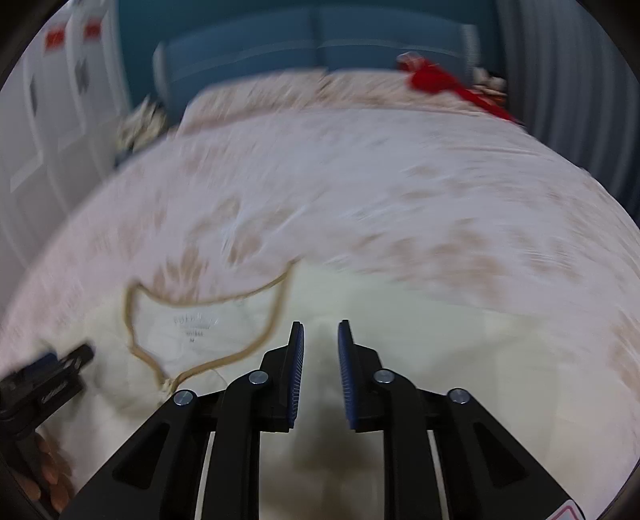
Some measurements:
Input: What is the true 3D distance from pixel <491, 131> to pixel <365, 263>?
(a) 542 mm
(b) 1220 mm
(c) 813 mm
Output: c
Input: Give me the range from the camera to pixel <532, 233>.
(a) 58 mm
(b) 115 mm
(c) 446 mm
(d) 226 mm
Output: d
Input: Taking depth into account, what's the distance between pixel <270, 473> and pixel <247, 181>?
(a) 676 mm
(b) 362 mm
(c) 194 mm
Output: b
Input: In this picture, how far from the camera is pixel <247, 181>?
(a) 227 mm
(b) 352 mm
Output: b
Input: depth of pixel <491, 131>
(a) 304 mm
(b) 600 mm
Output: b
Input: Please tell me the depth of pixel <276, 246> as seen from the camera.
(a) 339 mm
(b) 118 mm
(c) 238 mm
(d) 168 mm
Output: c
